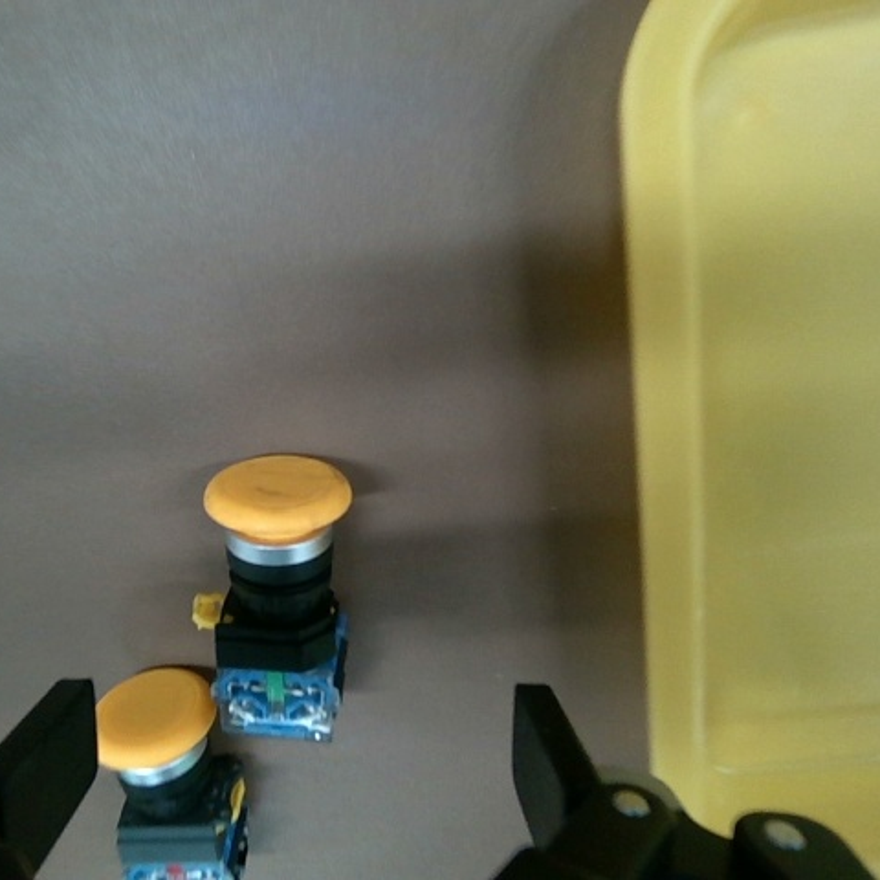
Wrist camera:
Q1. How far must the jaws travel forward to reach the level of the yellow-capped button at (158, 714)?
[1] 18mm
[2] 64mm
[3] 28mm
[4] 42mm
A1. 4

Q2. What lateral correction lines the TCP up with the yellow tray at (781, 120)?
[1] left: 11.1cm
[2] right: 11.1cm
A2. 2

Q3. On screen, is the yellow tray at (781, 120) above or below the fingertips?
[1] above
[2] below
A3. 1

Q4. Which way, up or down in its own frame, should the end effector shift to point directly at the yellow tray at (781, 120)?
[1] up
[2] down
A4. 1

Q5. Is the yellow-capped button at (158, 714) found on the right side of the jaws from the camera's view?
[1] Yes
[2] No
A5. 2

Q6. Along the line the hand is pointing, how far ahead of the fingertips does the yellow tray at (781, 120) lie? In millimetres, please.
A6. 18mm

